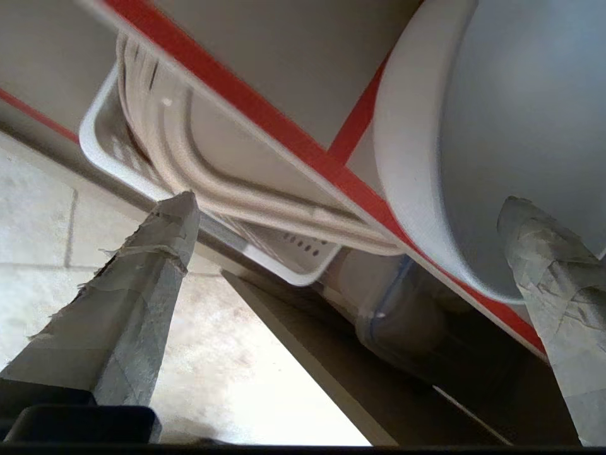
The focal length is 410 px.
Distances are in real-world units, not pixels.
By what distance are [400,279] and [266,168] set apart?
268mm

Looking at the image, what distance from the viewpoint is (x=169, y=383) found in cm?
67.6

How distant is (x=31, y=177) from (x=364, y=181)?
51.7 centimetres

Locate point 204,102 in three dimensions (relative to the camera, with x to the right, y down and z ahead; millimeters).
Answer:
(-53, -68, 224)

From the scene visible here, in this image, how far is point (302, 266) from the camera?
0.437 metres

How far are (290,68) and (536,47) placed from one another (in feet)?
0.315

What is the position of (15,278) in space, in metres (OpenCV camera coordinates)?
(-0.378, 0.067, 0.542)

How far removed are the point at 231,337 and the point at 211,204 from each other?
513 millimetres

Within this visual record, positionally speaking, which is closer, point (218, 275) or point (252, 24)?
point (252, 24)

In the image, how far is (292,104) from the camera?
0.470 ft

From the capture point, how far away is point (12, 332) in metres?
0.555

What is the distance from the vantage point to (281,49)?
0.449 feet

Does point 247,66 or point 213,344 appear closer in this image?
point 247,66

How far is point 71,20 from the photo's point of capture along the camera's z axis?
1.422 feet

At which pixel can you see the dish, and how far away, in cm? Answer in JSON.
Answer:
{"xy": [543, 126], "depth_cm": 16.2}

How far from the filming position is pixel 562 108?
0.158 m

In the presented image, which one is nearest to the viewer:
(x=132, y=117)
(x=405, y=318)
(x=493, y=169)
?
(x=493, y=169)

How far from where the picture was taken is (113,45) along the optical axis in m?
0.457
